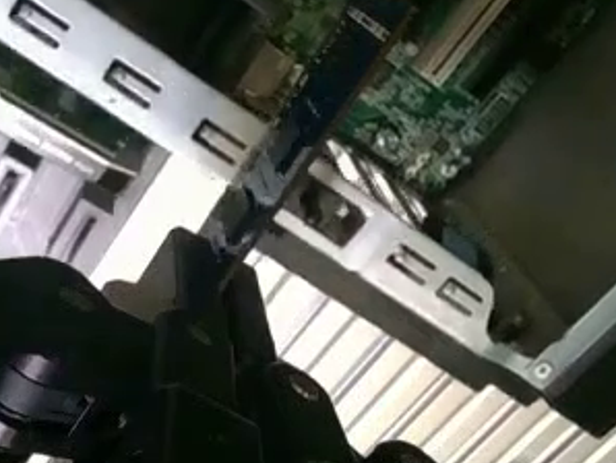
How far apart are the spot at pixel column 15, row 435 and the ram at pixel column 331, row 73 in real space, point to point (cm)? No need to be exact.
Around 8 centimetres, point to point.
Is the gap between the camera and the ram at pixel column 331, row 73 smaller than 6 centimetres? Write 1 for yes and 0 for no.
0
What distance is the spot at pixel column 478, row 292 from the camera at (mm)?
The depth is 198 millimetres.
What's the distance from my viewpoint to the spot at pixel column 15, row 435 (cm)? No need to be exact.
Approximately 10 centimetres.
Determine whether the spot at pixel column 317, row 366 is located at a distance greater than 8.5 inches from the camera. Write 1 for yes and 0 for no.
1
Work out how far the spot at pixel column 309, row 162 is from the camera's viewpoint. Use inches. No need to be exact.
Close to 6 inches.
